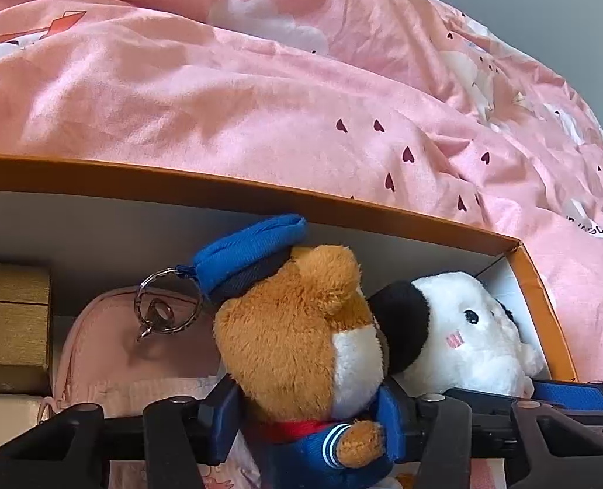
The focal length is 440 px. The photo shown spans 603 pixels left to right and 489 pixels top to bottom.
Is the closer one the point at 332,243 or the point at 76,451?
the point at 76,451

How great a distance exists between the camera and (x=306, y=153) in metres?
0.288

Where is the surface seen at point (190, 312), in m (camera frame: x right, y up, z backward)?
(-0.049, -0.030, -0.187)

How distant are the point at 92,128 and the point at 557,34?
2.210 meters

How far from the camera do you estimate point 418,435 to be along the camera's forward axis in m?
0.095

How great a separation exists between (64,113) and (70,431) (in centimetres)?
20.7

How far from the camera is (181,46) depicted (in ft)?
1.118

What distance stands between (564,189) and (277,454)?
0.666 metres

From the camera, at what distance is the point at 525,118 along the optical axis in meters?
0.757

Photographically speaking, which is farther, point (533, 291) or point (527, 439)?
point (533, 291)

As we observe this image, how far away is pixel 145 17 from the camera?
32.6 cm

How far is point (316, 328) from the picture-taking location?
12.3cm

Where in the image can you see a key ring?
(166, 301)

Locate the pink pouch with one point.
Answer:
(115,347)

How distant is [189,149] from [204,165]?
0.016 m

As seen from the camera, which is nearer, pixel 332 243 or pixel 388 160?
pixel 332 243

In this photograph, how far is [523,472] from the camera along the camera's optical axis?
0.214ft

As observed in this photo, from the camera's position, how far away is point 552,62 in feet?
5.915

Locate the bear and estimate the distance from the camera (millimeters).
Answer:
(302, 347), 121 millimeters

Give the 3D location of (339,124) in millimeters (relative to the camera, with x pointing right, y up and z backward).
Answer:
(29, 96, -336)
